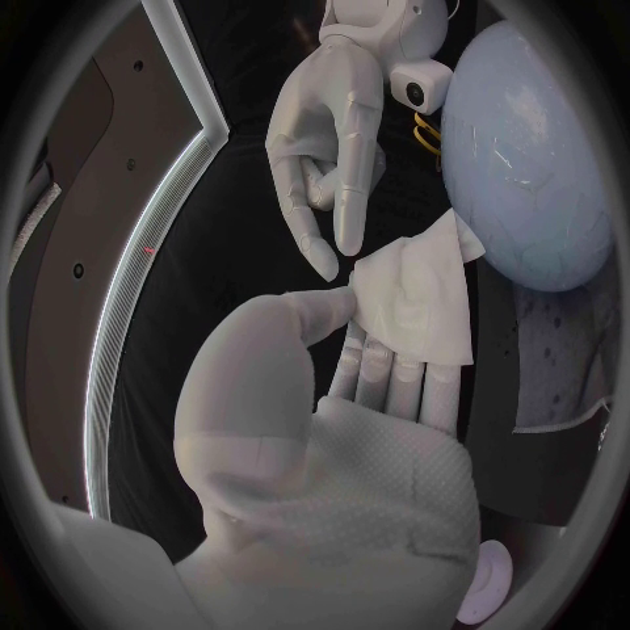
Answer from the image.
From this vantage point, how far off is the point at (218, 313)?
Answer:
69.1 centimeters
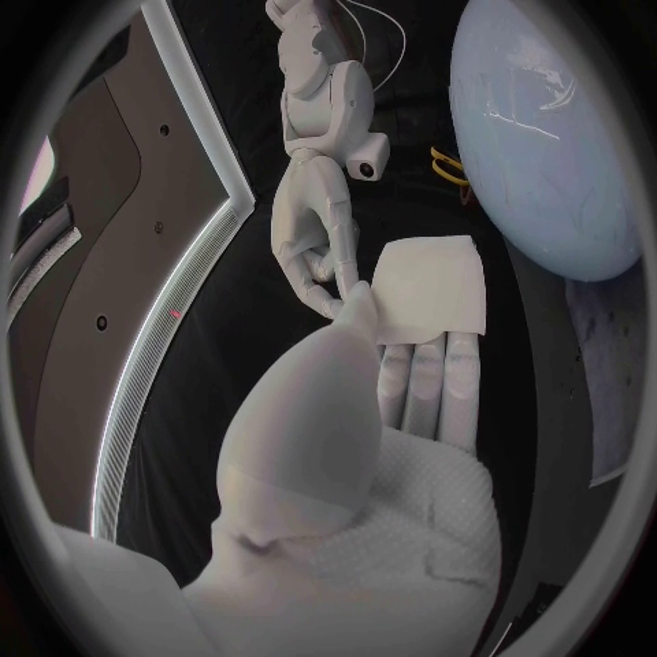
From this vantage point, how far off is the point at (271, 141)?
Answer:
97.0 centimeters
